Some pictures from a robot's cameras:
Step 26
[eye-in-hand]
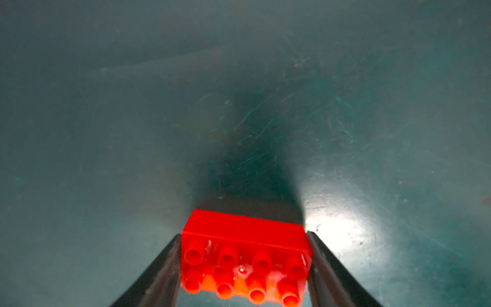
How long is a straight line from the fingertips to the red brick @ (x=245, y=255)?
Roughly 1.7 centimetres
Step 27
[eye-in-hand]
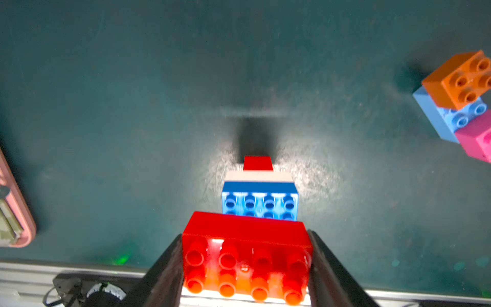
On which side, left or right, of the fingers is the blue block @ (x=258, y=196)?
Right
